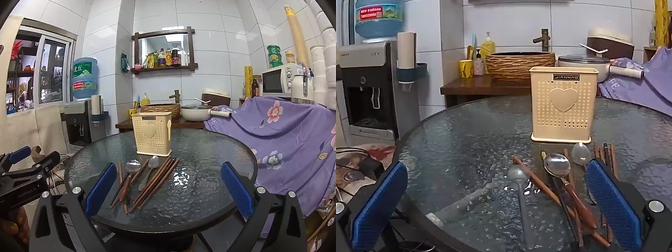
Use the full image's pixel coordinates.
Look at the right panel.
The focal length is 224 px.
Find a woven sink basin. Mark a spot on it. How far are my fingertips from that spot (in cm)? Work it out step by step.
Where the fingertips would meet: pixel (496, 154), depth ≈ 13.1 cm
Woven sink basin: pixel (520, 67), depth ≈ 106.3 cm
Forward = object depth - fingertip depth = 106.3 - 13.1 = 93.2 cm
Right of the fingertips ≈ 10.9 cm
Down from the fingertips ≈ -17.7 cm
Total distance = √(forward² + right² + down²) = √(93.2² + 10.9² + (-17.7)²) = 95.5 cm
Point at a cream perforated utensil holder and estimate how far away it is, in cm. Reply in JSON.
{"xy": [564, 104], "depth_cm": 44.3}
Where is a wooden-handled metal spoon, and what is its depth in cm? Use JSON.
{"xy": [558, 165], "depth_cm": 33.4}
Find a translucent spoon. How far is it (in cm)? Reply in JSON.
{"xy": [517, 176], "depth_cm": 34.2}
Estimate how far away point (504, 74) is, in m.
1.108
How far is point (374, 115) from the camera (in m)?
0.991
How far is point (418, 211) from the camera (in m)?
0.266
